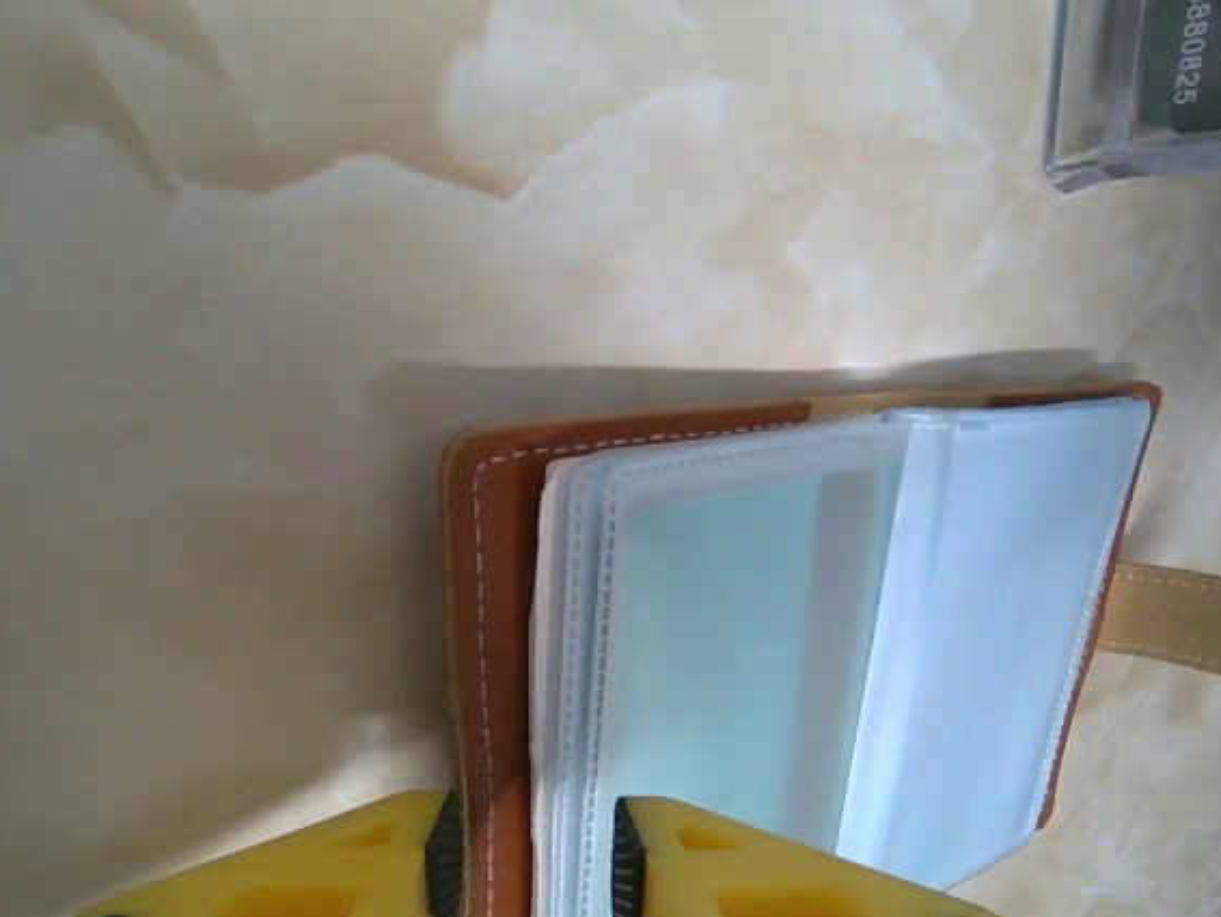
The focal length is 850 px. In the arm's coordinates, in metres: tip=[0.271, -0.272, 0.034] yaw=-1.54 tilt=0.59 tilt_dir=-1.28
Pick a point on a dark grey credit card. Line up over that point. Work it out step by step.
Dark grey credit card: at (1204, 59)
Where the gripper would land: (506, 802)
Gap right in the image ≈ 0.125 m
Gap up in the image ≈ 0.091 m
Image right, in the arm's axes = (cos(yaw), sin(yaw)) = (cos(-1.54), sin(-1.54)) = (0.031, -1.000)
Image up, in the arm's axes = (-sin(yaw), cos(yaw)) = (1.000, 0.031)
Move = gap right × image right + gap up × image up = 0.125 × (0.031, -1.000) + 0.091 × (1.000, 0.031) = (0.095, -0.122) m
Target = tip + move = (0.271, -0.272) + (0.095, -0.122) = (0.366, -0.394) m
Length of the move = √(0.095² + (-0.122)²) = 0.155 m
Already lined up (within 0.02 m)? 0.155 ≥ 0.02, so no
